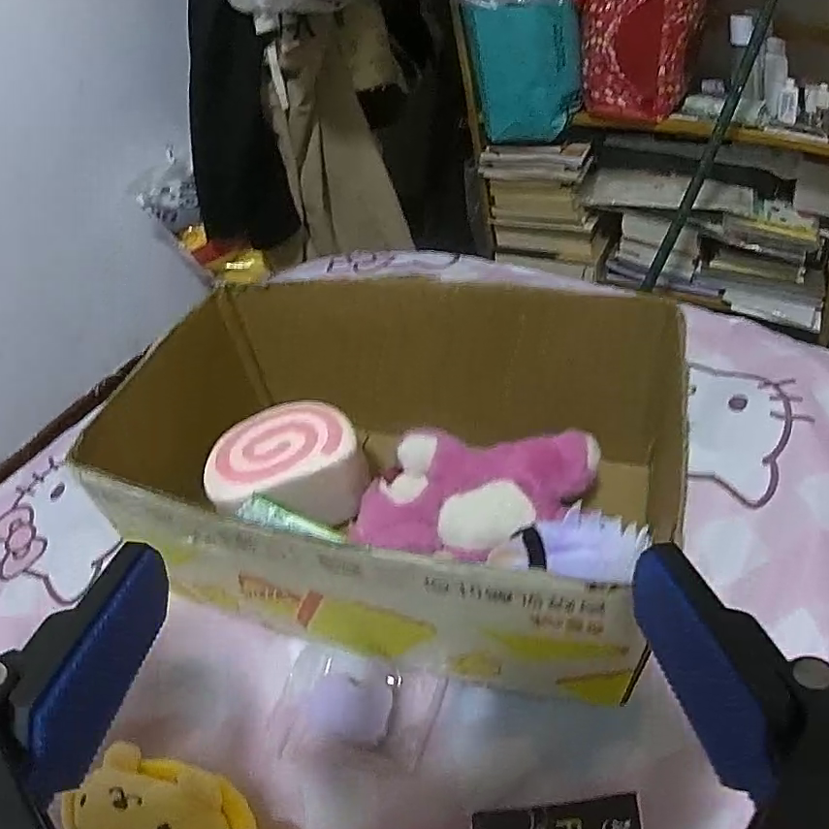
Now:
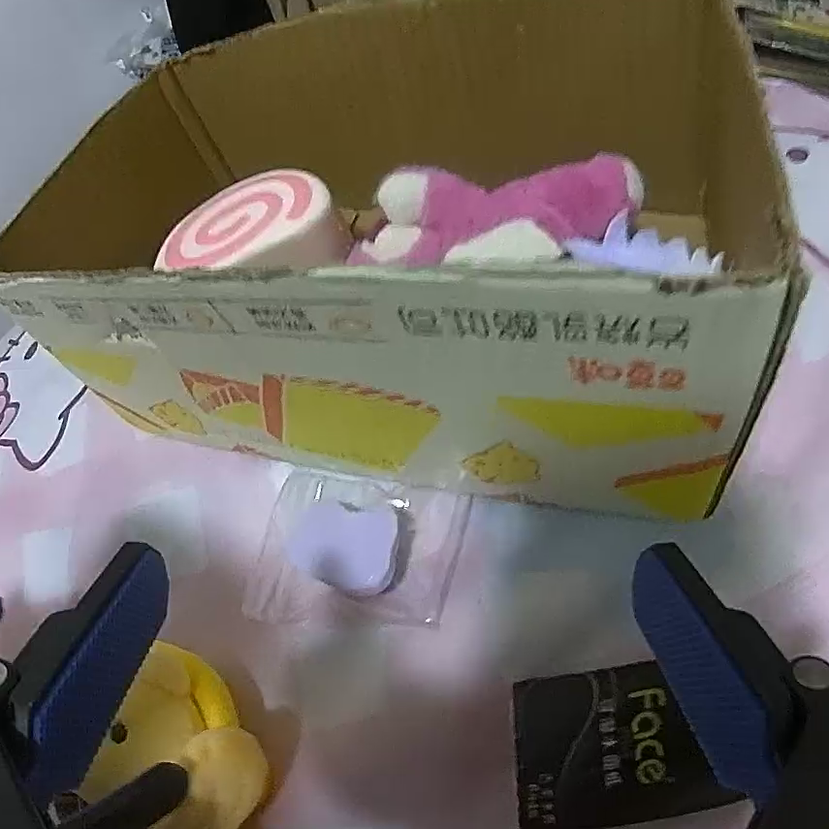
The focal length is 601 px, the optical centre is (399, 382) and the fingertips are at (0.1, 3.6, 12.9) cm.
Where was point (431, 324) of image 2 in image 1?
[444, 588]
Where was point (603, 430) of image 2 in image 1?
[549, 651]
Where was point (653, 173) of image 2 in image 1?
[609, 442]
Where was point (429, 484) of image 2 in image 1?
[416, 668]
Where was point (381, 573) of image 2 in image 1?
[377, 731]
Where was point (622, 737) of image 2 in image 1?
out of view
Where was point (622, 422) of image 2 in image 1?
[562, 648]
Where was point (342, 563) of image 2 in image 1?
[346, 723]
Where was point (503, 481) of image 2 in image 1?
[473, 673]
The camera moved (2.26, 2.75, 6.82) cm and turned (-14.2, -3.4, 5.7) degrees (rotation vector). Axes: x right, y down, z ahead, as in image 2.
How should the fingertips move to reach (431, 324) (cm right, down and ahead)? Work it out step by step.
In image 1: (444, 588)
Lens distortion: too large to triangulate
Estimated depth ≈ 11.9 cm
Right of the camera = (x − centre x) × depth / focal length = (431 − 399) × 11.9 / 601 = 0.6 cm
Down from the camera = (y − centre y) × depth / focal length = (324 − 382) × 11.9 / 601 = -1.1 cm
Offset = (right, down, depth) − fingertips = (0.6, -1.1, 11.9) − (0.1, 3.6, 12.9) = (0.5, -4.7, -1.0) cm
Is that point where the fingertips would close? no
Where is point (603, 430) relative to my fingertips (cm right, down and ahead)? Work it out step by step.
In image 1: (549, 651)
Lens distortion: too large to triangulate
Estimated depth ≈ 13.5 cm
Right of the camera ≈ 4.8 cm
Down from the camera ≈ 1.1 cm
Offset = (right, down, depth) − fingertips = (4.8, 1.1, 13.5) − (0.1, 3.6, 12.9) = (4.7, -2.5, 0.6) cm
Is that point where the fingertips would close? no
